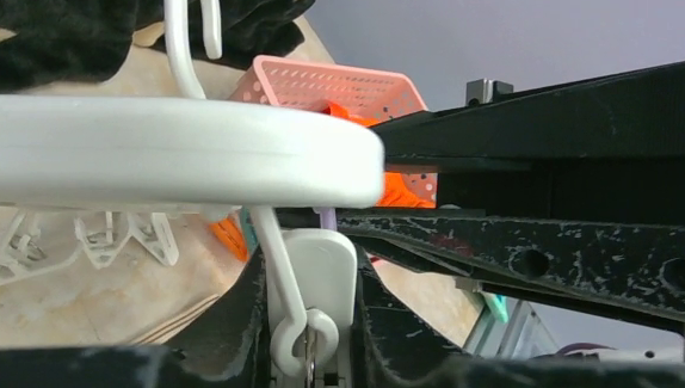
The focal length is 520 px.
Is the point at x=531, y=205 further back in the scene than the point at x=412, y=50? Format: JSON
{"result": false}
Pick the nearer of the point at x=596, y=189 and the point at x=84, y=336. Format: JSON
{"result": "point at x=596, y=189"}
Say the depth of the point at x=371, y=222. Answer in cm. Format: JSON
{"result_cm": 15.0}
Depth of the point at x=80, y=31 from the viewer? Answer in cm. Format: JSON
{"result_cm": 34.7}
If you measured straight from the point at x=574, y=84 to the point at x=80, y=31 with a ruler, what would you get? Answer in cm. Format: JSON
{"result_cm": 33.2}
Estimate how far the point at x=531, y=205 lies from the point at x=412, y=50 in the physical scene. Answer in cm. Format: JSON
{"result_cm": 64.8}
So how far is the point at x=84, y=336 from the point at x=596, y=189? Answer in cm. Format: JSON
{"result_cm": 29.8}
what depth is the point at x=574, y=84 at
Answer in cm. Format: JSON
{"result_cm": 13.7}
